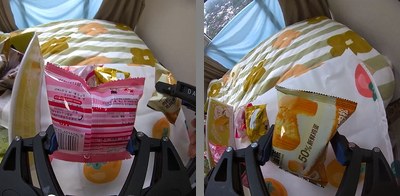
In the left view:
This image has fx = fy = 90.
Based on this photo, what's the distance between the pink packet at (93,114) and the yellow bag at (27,93)? about 134 millimetres
How far from the camera would you say the yellow bag at (27,93) is? about 129 millimetres
From the camera, how far is the spot at pixel (23,98)? about 113 millimetres
